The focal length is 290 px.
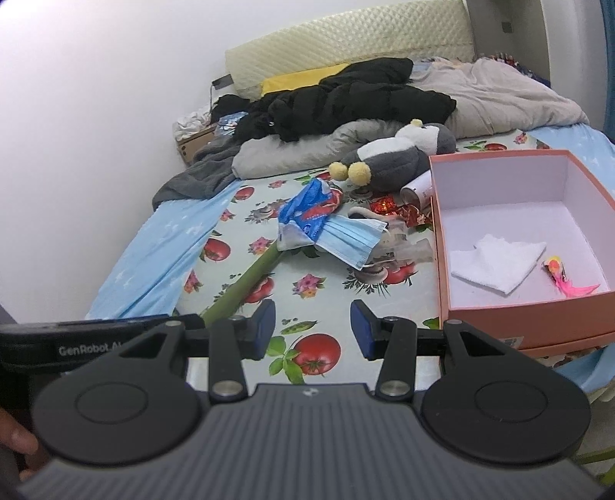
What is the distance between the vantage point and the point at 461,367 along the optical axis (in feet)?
0.21

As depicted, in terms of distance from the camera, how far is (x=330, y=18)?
61.56 inches

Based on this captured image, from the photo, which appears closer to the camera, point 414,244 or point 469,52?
point 414,244

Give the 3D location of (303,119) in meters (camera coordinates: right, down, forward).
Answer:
(-0.029, -0.383, 0.859)

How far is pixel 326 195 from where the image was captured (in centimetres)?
55.9

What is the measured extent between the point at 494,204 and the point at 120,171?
5.857ft

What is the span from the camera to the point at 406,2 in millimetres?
1387

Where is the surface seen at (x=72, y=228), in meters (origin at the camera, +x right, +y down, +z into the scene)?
(-1.234, -0.057, 1.080)

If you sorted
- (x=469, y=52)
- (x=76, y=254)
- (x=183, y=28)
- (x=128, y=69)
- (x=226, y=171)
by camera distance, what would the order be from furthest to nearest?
1. (x=183, y=28)
2. (x=469, y=52)
3. (x=128, y=69)
4. (x=76, y=254)
5. (x=226, y=171)

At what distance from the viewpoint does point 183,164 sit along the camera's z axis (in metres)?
1.95

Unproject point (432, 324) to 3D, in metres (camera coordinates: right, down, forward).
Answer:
(0.167, 0.118, 0.356)

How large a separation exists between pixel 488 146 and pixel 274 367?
0.78m

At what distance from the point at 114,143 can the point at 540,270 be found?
193.2 cm

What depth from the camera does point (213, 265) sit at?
0.59 meters

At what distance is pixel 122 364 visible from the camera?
6.0cm

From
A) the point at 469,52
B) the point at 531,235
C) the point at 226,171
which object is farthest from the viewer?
the point at 469,52

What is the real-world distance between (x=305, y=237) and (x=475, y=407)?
1.466 feet

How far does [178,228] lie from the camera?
810 mm

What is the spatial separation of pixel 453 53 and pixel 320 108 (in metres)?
1.51

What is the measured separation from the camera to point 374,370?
1.099 feet

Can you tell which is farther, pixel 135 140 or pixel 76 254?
pixel 135 140

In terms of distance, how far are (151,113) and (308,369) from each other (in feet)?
6.36
